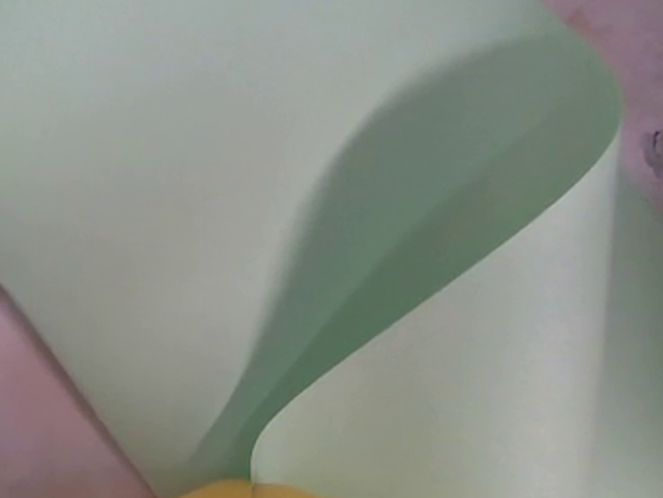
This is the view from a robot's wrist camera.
Find out if the sheet at (134, 92) is farther than 70 mm from the camera
True or false?
Answer: True
Between the sheet at (134, 92) and point (642, 327), how far is it? Use a full sentence.
Answer: The segment joining point (642, 327) and the sheet at (134, 92) has a length of 97 mm.
depth of point (195, 134)
Use a full sentence.
Answer: Point (195, 134) sits 99 mm from the camera.
From where the camera sits, does point (119, 446) lie nearer than point (640, 466)? True or false?
Answer: True
Where along the depth axis is point (642, 327), counting from the camera? Use a full sentence.
Answer: Looking through the camera, point (642, 327) is about 133 mm away.
